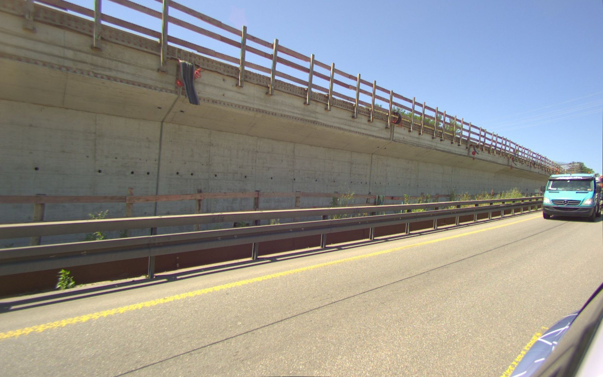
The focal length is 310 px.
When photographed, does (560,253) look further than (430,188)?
No

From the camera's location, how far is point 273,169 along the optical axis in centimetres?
1142

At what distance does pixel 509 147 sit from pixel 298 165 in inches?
917

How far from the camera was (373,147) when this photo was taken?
14.9 metres

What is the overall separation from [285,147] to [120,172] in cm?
561

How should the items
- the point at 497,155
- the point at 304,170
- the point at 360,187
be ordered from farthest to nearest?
1. the point at 497,155
2. the point at 360,187
3. the point at 304,170

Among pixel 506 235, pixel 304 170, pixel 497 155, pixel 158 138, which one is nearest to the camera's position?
pixel 158 138

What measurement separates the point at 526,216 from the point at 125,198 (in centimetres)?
1803

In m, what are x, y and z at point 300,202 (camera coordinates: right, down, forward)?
(0.11, 0.58, 10.41)

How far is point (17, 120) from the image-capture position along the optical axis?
22.2ft

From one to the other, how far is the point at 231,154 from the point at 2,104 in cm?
553

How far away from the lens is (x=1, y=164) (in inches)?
262

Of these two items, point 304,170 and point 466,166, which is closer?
point 304,170

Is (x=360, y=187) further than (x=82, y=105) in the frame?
Yes

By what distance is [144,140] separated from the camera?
27.8 feet

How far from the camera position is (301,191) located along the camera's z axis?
34.0ft

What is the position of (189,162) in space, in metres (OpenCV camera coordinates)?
(-3.23, -0.65, 9.32)

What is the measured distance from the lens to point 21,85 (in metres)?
6.46

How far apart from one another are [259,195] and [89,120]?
15.3 ft

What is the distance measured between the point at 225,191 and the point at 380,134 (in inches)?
300

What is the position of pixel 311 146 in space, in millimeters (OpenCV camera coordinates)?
(564, -1501, 12661)

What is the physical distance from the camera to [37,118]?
6.98 m

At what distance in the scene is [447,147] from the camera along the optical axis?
18.9 m
